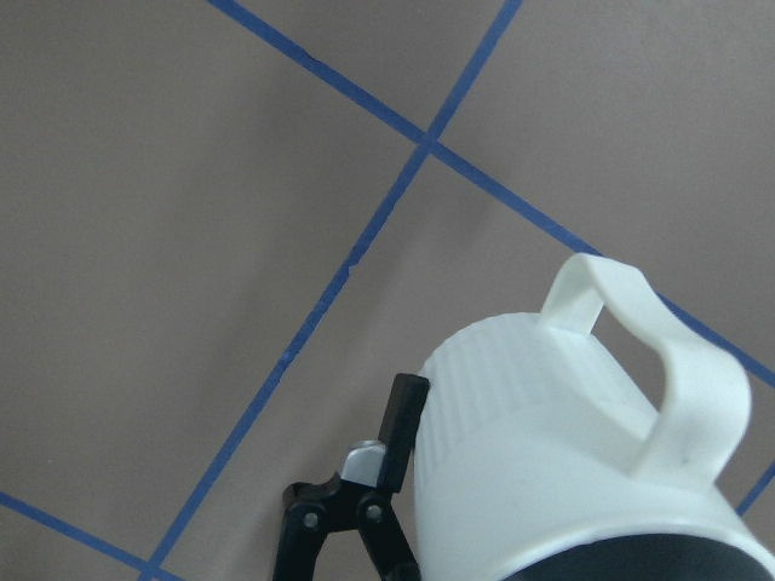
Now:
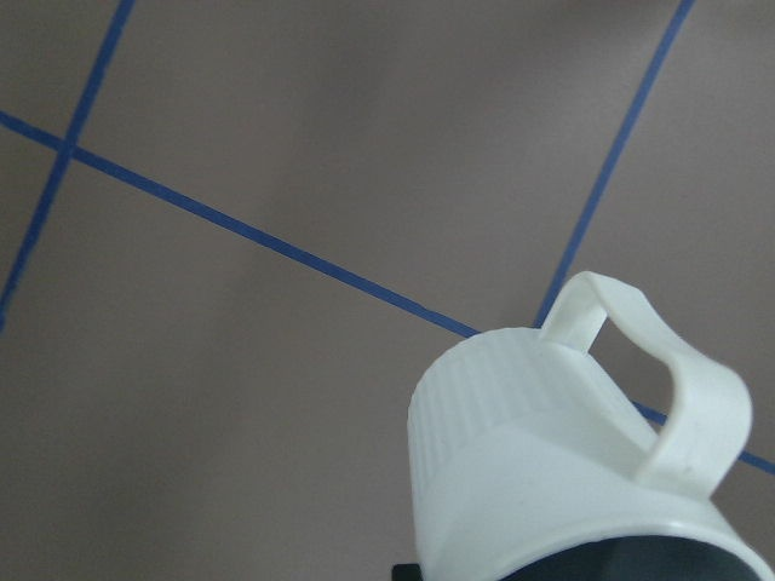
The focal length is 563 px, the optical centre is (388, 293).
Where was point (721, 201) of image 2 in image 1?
out of view
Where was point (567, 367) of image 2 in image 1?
moved
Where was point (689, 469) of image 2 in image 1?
moved
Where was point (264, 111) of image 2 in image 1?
out of view
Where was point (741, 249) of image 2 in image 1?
[728, 48]
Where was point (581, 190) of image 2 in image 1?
out of view
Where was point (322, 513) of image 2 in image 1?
[158, 297]
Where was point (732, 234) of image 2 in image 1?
[719, 24]
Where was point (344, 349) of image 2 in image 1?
[201, 91]
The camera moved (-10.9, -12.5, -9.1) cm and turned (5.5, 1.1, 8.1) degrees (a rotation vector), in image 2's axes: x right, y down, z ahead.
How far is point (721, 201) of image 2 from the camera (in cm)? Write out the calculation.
Same point in image 1: out of view, so can't triangulate
Estimated depth ≈ 49.3 cm
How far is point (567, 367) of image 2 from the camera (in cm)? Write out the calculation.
Same point in image 1: it moved, so can't triangulate
Estimated depth ≈ 18.0 cm
